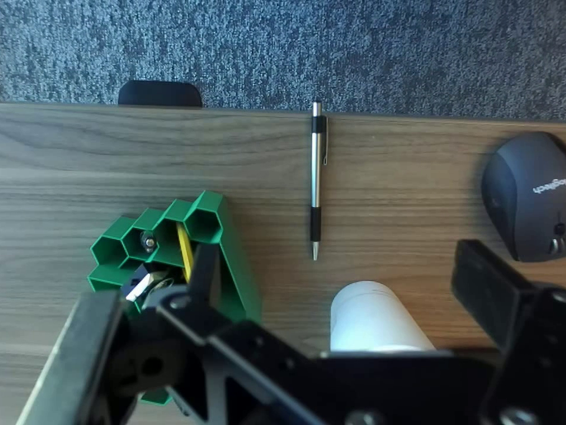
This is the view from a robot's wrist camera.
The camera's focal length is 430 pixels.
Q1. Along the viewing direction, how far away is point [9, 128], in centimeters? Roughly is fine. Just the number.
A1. 32

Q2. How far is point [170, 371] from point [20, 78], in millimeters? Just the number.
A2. 1124

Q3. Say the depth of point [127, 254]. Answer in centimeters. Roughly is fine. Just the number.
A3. 32

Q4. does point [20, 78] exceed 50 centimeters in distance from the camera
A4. yes

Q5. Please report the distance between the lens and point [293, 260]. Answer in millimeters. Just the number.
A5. 361

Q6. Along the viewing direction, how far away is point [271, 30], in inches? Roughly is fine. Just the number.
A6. 38

